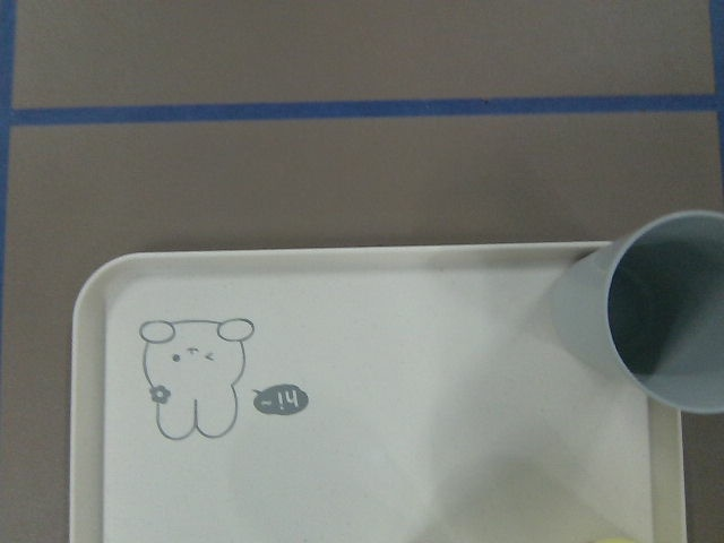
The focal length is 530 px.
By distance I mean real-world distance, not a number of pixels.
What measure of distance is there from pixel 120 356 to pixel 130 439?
43 millimetres

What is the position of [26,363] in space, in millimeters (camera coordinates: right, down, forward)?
(-178, 47, 278)

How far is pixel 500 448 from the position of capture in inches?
10.75

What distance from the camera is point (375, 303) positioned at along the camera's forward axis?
10.95 inches

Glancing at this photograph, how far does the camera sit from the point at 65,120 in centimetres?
28.7

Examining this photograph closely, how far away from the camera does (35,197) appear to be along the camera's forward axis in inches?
11.19

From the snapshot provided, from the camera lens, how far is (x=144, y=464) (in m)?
0.274

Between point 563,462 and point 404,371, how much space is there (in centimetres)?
9.5

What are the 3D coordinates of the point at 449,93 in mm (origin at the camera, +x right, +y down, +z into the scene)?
(48, -100, 289)

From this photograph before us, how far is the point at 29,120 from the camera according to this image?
287 mm

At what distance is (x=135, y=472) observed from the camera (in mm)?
274

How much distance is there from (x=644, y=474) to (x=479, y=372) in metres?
0.100

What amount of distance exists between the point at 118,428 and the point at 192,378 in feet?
0.152

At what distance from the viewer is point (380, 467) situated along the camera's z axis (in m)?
0.274

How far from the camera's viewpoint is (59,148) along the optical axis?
28.6 centimetres

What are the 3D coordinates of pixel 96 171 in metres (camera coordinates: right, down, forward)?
(-0.144, -0.056, 0.285)

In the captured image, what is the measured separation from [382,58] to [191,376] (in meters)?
0.201

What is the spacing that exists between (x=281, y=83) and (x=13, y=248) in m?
0.170
